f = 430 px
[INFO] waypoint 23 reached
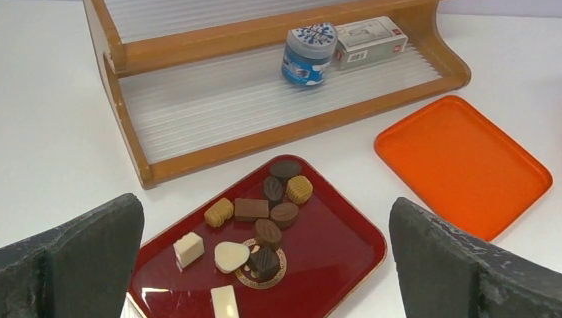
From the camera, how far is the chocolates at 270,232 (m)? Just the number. 0.449
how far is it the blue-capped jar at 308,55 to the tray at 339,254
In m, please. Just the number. 0.248
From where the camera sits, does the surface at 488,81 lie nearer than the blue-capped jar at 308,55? Nope.
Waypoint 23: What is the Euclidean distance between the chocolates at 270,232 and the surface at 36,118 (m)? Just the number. 0.312
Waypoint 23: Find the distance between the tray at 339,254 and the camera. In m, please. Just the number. 0.462
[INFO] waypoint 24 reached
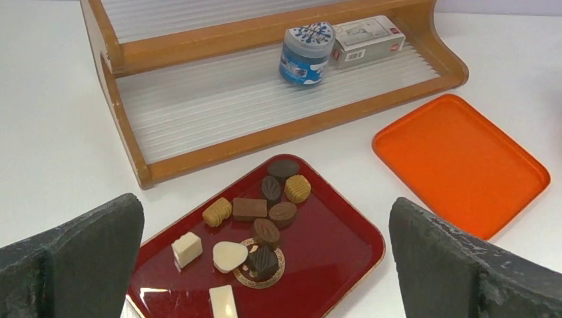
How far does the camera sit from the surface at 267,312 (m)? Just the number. 0.414
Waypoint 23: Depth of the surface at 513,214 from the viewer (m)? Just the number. 0.531
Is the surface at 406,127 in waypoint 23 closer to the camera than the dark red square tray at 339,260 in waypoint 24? Nope.
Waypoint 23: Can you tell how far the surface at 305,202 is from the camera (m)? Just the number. 0.493
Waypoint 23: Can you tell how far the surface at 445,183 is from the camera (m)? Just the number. 0.544
